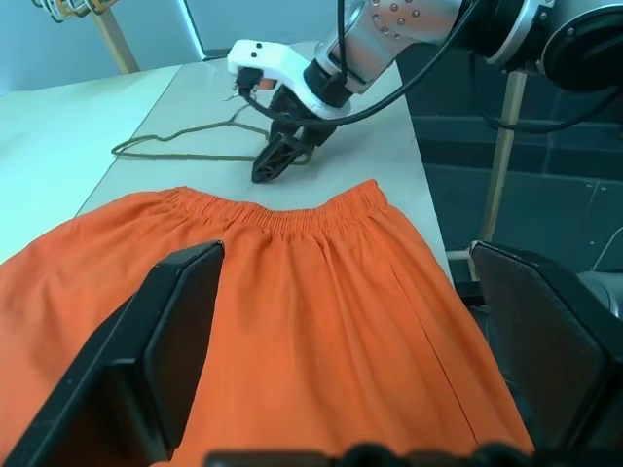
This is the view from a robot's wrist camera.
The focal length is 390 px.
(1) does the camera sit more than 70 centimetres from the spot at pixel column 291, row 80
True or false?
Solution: False.
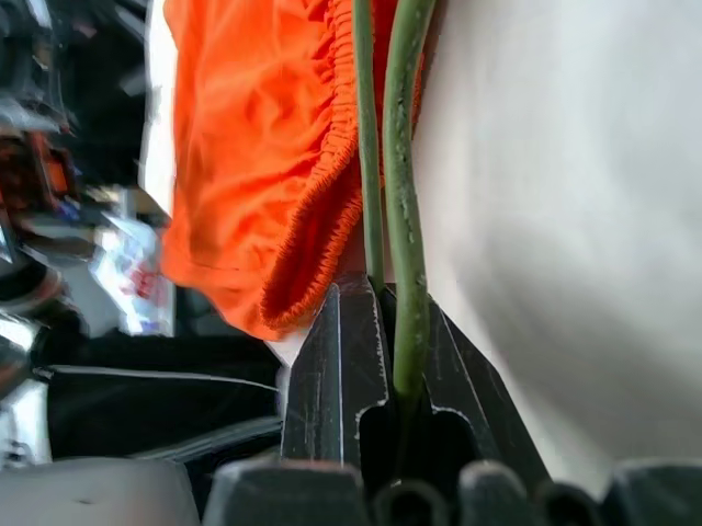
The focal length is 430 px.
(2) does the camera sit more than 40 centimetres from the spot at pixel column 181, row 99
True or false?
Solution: False.
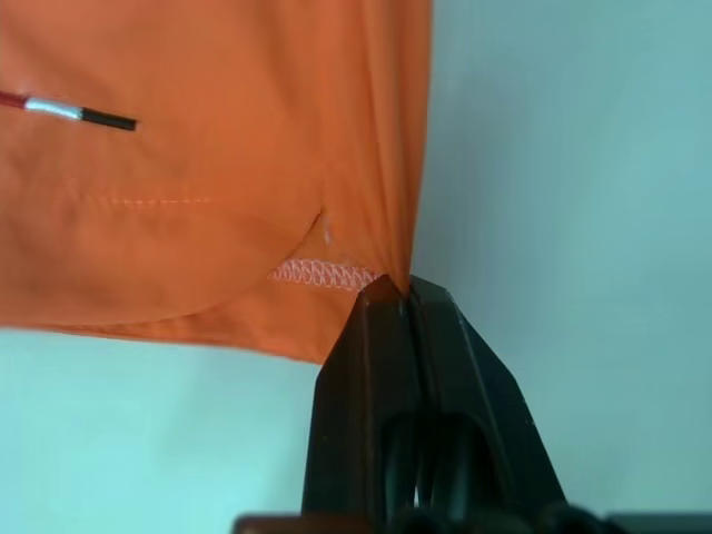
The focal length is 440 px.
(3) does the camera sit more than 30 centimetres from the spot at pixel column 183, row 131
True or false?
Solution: False.
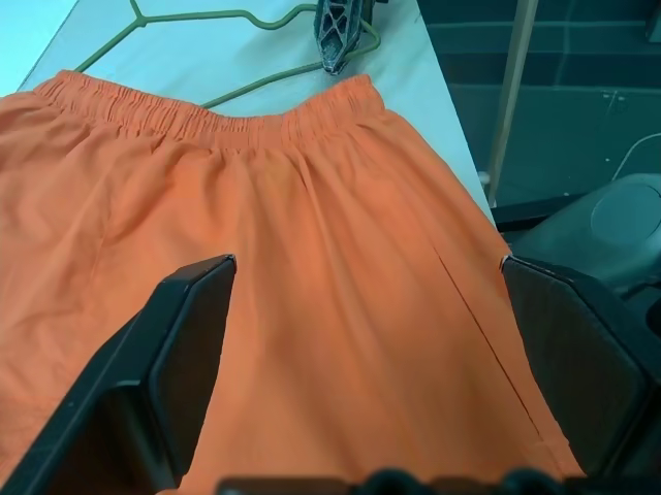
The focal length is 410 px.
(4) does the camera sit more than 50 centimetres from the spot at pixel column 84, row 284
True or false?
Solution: False.
